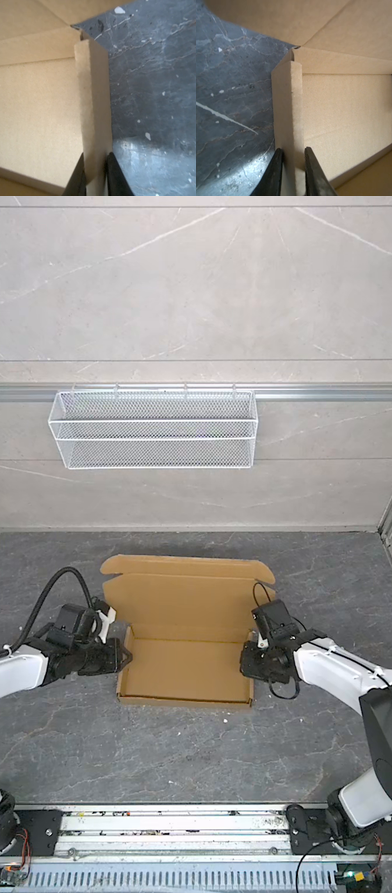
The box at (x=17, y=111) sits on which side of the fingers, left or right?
left
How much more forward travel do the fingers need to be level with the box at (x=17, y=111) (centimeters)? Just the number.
6.4
